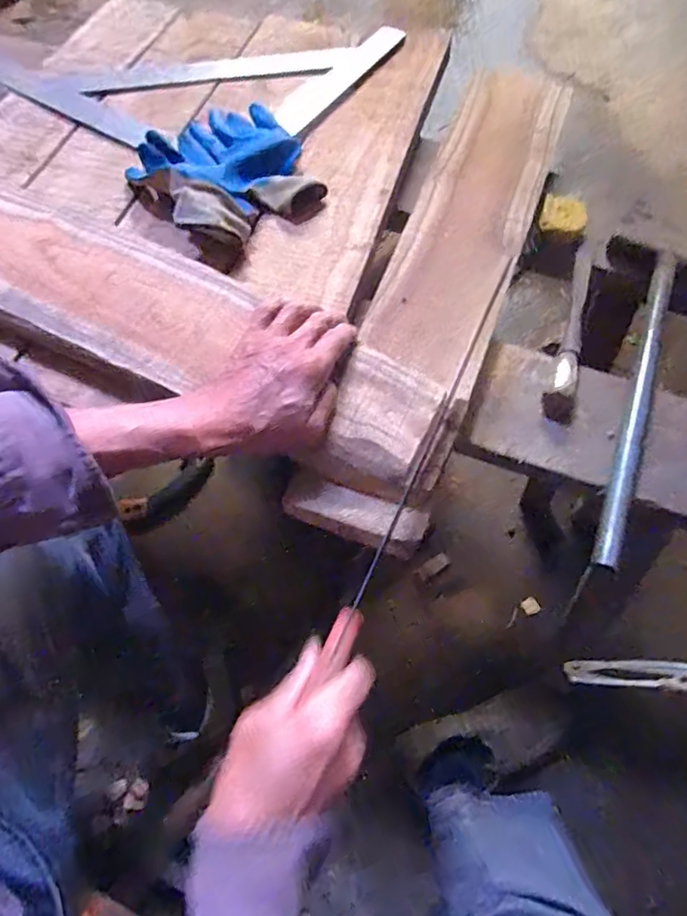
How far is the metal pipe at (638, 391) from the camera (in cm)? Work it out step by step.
Opposite edges: (670, 254), (604, 567)
Physical span ≈ 31.5 cm
Apparent span = √((670 - 604)² + (567 - 254)²) = 320 px
Focal length ≈ 530 px
Depth = focal length · physical span / apparent span = 530 · 31.5 / 320 = 52.2 cm
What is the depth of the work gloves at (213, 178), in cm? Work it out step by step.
Opposite edges: (156, 218), (286, 130)
Physical span ≈ 17.5 cm
Apparent span = √((286 - 156)² + (218 - 130)²) = 157 px
Depth = focal length · physical span / apparent span = 530 · 17.5 / 157 = 59.1 cm
